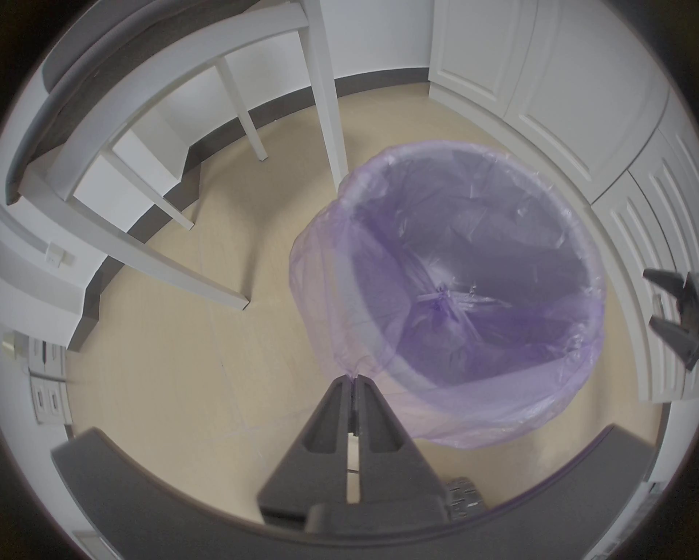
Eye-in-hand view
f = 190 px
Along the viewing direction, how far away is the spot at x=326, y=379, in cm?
About 30.9 cm from the camera.
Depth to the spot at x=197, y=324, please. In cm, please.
It's roughly 36.9 cm from the lens.
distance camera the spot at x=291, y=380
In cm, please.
Roughly 31.3 cm from the viewpoint.
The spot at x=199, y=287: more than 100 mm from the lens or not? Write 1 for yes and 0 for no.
1
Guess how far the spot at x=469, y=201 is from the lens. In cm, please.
Depth: 16.3 cm.
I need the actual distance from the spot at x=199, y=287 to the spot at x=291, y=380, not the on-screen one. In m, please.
~0.224 m
